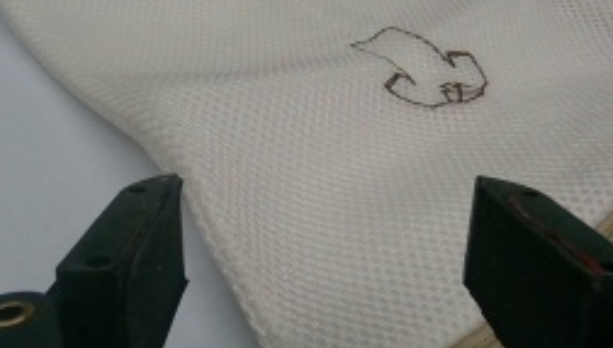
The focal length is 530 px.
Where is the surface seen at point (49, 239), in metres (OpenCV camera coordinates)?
(-0.091, 0.023, 0.181)

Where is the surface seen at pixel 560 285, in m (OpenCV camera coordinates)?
(0.036, 0.016, 0.076)

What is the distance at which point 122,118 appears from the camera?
0.220m

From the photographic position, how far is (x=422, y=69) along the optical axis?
10.74 inches

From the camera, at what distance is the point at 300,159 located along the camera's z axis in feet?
0.722

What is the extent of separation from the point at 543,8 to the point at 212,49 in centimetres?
20.2

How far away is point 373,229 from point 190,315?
2.90 inches

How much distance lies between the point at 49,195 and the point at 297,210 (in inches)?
3.71

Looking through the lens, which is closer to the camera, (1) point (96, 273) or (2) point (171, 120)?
(1) point (96, 273)

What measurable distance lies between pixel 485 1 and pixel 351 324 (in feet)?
0.786

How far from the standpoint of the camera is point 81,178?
201 mm

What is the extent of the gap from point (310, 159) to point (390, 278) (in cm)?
6.2

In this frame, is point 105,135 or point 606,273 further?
point 105,135

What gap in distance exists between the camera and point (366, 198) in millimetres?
210

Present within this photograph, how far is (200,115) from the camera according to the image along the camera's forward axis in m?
0.226

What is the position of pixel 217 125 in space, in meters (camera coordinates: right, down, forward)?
(-0.038, -0.021, 0.225)

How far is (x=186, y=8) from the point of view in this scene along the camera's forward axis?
0.294 metres

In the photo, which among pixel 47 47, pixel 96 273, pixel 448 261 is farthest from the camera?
pixel 47 47

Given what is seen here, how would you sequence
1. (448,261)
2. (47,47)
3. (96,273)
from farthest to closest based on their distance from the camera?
(47,47), (448,261), (96,273)

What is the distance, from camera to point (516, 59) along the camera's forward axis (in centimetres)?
29.0

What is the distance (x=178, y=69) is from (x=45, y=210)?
0.323 ft

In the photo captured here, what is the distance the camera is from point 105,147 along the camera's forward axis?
215mm

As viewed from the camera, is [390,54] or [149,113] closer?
[149,113]
